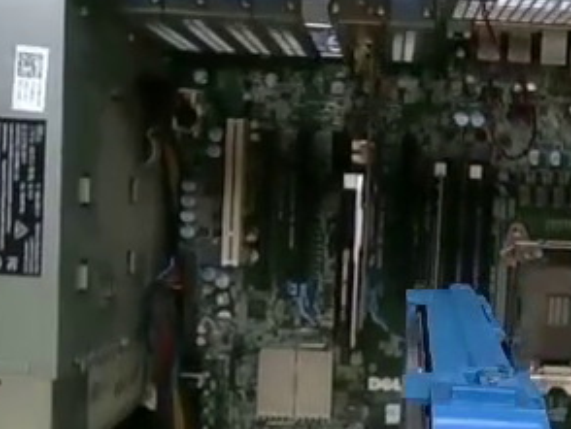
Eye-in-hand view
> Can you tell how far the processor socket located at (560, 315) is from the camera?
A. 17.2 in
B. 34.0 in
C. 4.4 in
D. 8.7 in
A
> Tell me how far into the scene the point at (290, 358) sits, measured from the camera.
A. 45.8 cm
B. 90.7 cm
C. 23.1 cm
A
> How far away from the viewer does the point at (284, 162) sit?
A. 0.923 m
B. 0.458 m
B
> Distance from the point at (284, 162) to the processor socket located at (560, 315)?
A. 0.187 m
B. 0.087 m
A
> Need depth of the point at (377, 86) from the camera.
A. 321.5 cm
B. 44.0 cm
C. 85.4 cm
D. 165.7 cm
B
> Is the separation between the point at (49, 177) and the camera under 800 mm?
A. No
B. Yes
B
